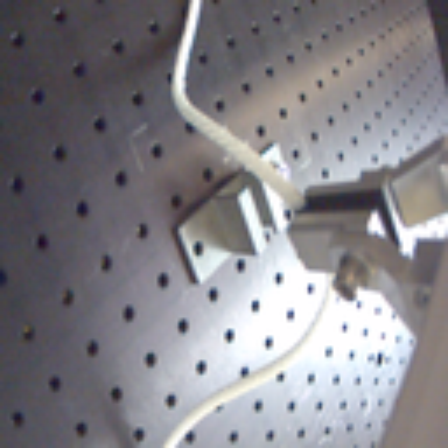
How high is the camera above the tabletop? 18.7 cm
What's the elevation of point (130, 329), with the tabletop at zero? 0.0 cm
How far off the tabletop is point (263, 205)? 2.1 cm
